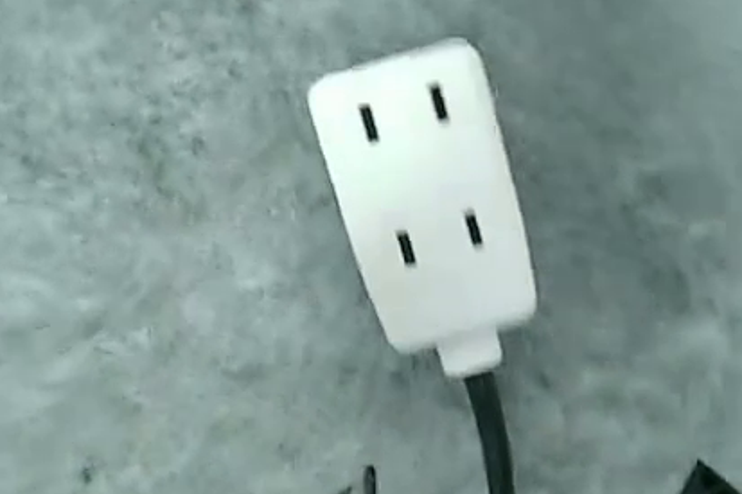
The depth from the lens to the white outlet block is 0.12 meters.
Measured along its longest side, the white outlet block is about 0.05 meters.
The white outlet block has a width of 0.03 meters.
